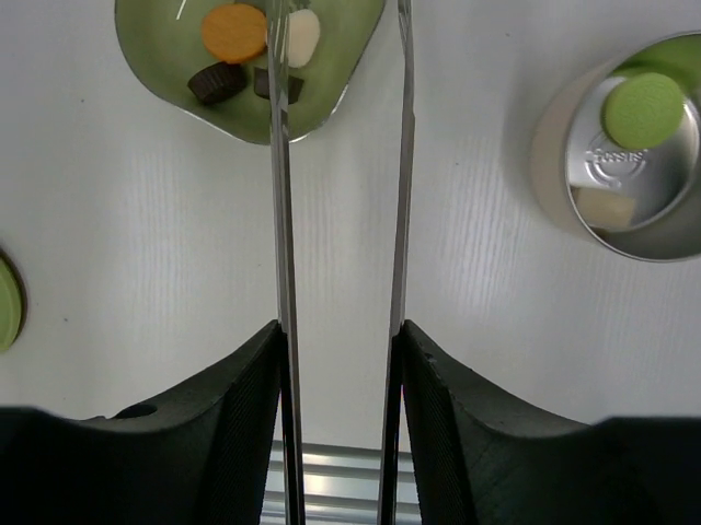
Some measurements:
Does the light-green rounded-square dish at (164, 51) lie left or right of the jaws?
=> Left, as far as I can tell.
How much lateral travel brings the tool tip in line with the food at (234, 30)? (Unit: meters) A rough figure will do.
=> Estimate: 0.07 m to the left.
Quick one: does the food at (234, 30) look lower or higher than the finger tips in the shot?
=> The food at (234, 30) is higher in the shot.
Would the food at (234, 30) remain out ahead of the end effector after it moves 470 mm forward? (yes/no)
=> no
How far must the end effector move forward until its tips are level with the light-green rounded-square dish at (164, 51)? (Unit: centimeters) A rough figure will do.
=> 20 cm from the fingertips.
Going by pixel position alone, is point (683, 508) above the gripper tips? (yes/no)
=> No.
